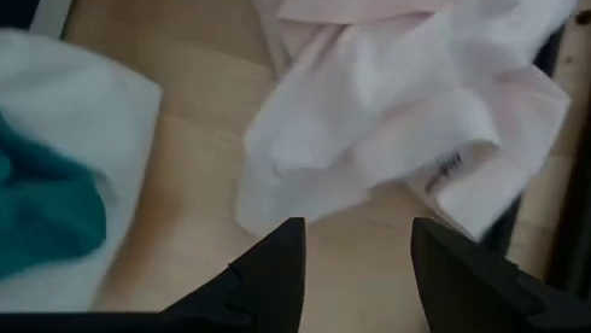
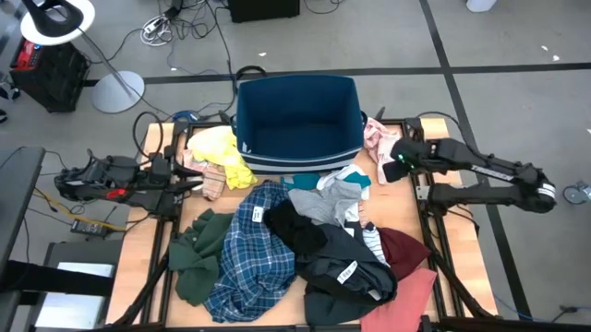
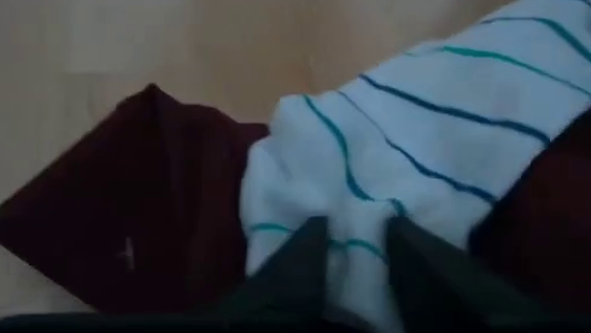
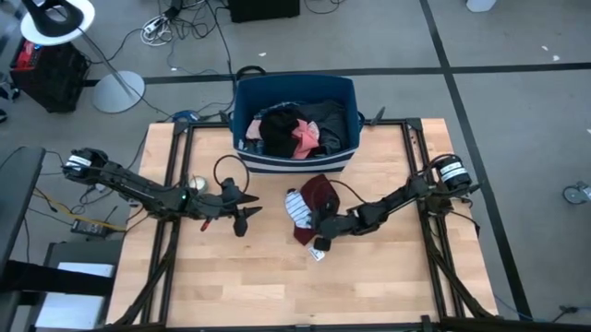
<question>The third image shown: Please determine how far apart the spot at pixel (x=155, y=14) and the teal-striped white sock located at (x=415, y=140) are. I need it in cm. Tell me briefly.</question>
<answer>My estimate is 11.8 centimeters.</answer>
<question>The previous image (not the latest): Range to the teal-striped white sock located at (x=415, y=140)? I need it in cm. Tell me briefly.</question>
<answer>Somewhere near 10.9 centimeters.</answer>
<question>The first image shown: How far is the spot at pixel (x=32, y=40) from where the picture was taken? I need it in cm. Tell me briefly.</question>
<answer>I'd say 17.1 centimeters.</answer>
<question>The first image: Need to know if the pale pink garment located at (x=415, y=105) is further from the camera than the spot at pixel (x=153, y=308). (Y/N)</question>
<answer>N.</answer>
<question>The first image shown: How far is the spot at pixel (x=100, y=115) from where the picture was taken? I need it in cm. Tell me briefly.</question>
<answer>Estimated at 18.8 centimeters.</answer>
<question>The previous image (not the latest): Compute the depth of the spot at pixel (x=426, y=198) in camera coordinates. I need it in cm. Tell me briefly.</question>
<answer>It's 10.2 centimeters away.</answer>
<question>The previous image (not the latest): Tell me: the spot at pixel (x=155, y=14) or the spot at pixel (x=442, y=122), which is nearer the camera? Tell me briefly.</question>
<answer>The spot at pixel (x=442, y=122).</answer>
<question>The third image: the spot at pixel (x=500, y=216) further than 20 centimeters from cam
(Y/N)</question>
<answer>N.</answer>
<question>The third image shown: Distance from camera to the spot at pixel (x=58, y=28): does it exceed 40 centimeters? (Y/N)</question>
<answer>N.</answer>
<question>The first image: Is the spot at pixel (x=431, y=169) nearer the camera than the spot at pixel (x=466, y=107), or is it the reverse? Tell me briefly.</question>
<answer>The spot at pixel (x=466, y=107), it seems.</answer>
